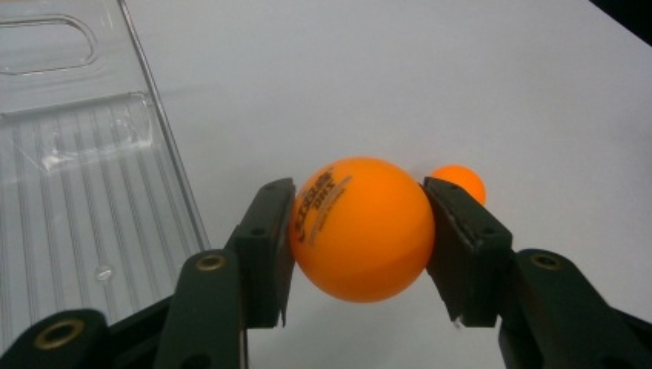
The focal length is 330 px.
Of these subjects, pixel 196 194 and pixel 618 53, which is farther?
pixel 618 53

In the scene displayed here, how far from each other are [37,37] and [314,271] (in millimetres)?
284

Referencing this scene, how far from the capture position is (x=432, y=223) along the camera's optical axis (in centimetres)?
8.6

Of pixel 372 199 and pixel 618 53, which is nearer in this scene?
pixel 372 199

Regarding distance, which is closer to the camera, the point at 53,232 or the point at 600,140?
the point at 53,232

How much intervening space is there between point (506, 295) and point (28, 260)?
0.214 meters

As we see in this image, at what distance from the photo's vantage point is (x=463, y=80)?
31.5 centimetres

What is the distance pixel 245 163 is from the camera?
0.729ft

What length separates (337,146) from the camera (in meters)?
0.245

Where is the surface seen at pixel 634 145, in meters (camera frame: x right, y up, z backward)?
(0.294, 0.038, -0.316)

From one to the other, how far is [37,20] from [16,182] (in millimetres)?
130

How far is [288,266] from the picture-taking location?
85mm

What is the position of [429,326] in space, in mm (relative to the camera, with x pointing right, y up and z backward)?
(59, -82, -191)

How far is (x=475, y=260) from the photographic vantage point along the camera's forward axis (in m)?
0.068

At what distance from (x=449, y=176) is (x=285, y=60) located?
0.542 feet

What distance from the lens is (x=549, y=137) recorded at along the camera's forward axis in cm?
29.8

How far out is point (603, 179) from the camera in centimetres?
28.3
